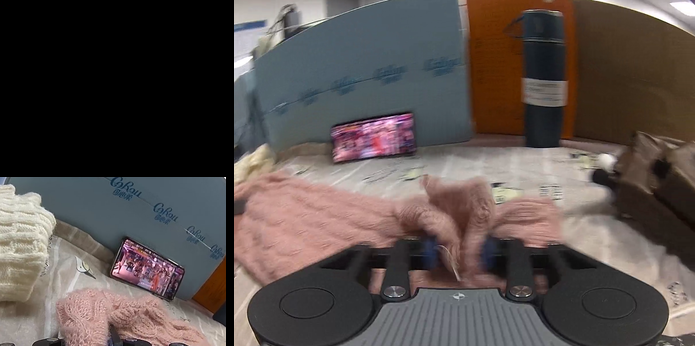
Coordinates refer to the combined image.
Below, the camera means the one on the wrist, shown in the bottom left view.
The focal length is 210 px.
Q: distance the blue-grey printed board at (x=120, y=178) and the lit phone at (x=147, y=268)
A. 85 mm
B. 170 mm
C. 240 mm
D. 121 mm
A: B.
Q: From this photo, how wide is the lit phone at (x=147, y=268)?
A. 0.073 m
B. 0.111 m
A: A.
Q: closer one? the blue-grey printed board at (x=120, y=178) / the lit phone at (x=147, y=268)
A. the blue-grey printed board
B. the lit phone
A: A.
